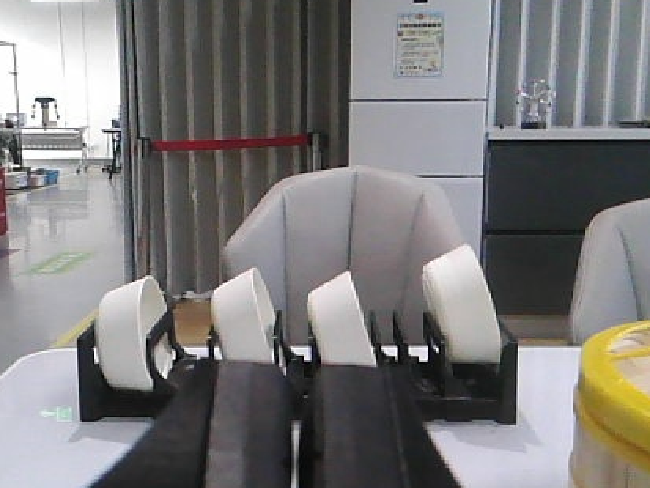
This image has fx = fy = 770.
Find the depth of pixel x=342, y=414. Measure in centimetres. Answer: 10 centimetres
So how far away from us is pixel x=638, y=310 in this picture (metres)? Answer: 1.09 metres
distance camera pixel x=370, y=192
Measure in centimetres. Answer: 167 centimetres
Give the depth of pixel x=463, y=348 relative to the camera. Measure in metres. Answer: 0.72 metres
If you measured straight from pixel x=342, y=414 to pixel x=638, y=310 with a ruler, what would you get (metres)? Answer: 1.08 metres
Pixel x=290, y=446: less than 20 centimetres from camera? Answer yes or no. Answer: Yes
